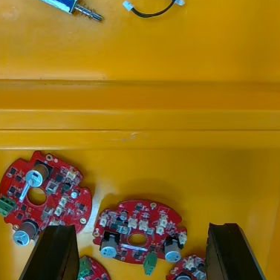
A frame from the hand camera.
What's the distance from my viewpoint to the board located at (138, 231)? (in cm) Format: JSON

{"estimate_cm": 31.0}

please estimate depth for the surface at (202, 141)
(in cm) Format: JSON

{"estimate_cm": 21.0}

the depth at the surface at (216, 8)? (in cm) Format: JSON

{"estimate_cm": 23.1}

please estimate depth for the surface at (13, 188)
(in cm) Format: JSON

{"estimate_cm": 28.7}

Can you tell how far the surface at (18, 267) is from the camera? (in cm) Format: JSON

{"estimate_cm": 33.5}

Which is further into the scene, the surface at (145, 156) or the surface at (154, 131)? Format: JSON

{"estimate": "surface at (145, 156)"}

